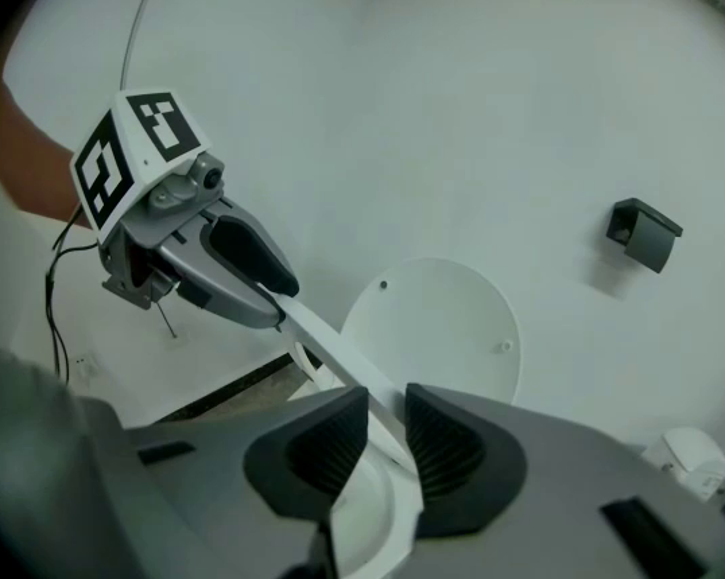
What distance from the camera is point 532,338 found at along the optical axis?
484mm

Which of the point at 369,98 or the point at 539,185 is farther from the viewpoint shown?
the point at 369,98

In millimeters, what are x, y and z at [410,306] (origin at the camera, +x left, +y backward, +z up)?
(-92, -382, -33)

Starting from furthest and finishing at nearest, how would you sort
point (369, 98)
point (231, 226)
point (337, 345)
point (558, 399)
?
point (369, 98), point (558, 399), point (231, 226), point (337, 345)

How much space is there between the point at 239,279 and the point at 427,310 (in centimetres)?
31.0

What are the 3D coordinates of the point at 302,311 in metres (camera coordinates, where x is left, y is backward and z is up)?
(0.046, -0.155, -0.017)

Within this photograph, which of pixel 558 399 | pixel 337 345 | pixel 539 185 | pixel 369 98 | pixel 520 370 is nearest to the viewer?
pixel 337 345

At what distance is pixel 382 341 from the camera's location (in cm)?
42.2

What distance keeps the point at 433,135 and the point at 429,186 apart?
16.8 cm

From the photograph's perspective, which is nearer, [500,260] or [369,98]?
[500,260]

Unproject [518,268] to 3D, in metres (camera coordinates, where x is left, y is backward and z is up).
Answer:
(-0.437, -0.476, 0.059)

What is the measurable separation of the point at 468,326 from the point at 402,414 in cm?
25.5

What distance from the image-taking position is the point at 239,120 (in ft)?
1.54

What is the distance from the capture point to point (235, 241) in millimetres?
177

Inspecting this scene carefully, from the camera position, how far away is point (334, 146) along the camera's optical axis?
2.402ft

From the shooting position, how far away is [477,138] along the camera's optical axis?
0.45 metres

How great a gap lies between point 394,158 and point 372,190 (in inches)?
5.35

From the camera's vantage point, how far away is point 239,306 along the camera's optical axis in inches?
5.16

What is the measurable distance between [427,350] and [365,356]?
148 mm

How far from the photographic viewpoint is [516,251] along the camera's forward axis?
0.47m

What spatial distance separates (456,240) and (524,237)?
7.84 inches

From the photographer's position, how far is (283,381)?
101.4 cm

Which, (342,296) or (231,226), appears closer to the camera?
(231,226)
